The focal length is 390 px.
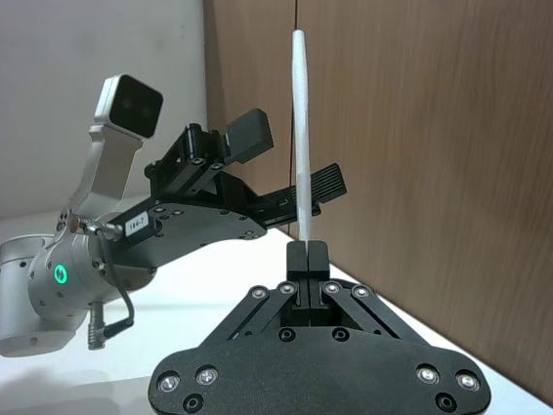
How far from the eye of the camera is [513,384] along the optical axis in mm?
402

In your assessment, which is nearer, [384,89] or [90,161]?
[90,161]

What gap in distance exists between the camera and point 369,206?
0.55 m

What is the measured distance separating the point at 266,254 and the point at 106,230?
44.8 centimetres

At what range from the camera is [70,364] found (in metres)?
0.43

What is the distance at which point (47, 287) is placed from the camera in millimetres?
283

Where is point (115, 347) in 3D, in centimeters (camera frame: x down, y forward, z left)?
(16.4, 45.6, 18.9)

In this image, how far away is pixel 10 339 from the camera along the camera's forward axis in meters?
0.29

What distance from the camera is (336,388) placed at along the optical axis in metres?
0.11

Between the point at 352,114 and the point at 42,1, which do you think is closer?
the point at 352,114

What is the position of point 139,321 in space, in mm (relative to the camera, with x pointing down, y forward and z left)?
(147, 500, 177)

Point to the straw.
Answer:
(299,130)

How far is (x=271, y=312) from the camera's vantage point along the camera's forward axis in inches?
5.71

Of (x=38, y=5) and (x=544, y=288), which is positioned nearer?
(x=544, y=288)

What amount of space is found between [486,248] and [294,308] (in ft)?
1.12

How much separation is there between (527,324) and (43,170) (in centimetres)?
90.9

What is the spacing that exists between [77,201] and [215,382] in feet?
0.82

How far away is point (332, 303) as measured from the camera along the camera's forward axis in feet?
0.50
